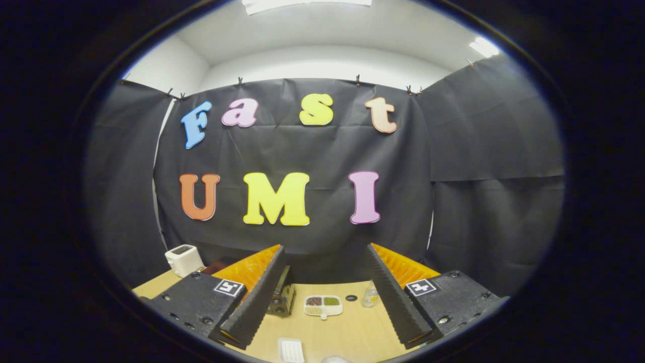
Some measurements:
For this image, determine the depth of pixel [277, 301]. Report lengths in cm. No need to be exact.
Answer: 36 centimeters
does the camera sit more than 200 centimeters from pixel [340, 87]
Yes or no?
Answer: no
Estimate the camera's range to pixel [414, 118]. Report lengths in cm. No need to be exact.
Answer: 86 centimeters
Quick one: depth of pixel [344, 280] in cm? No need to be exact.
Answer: 77 centimeters
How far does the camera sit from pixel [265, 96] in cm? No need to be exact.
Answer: 80 centimeters
